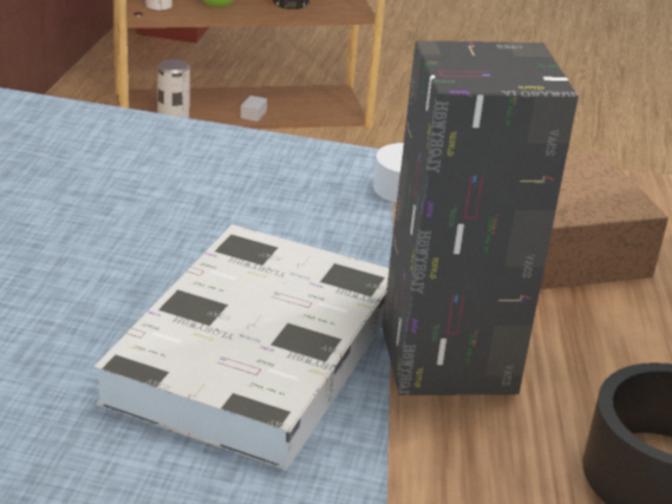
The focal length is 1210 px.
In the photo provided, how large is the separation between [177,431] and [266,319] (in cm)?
9.7

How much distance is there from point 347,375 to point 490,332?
3.77 inches

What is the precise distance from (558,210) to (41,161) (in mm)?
417

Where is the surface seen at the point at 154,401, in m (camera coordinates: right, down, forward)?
(-0.107, 0.088, 0.708)

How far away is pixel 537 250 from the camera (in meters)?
0.707

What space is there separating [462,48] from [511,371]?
20.2 cm

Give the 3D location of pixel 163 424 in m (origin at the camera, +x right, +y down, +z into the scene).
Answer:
(-0.102, 0.102, 0.714)

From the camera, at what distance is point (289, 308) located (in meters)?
0.776

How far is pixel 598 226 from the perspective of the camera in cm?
85.2

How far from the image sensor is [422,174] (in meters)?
0.685

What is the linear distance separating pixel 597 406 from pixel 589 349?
0.125 metres

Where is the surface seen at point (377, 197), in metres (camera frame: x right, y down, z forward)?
(0.033, -0.043, 0.969)

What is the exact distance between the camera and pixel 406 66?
2886mm

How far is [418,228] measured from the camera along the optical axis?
2.278 feet

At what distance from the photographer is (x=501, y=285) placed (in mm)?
718

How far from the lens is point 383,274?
2.683ft

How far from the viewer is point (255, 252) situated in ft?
2.722
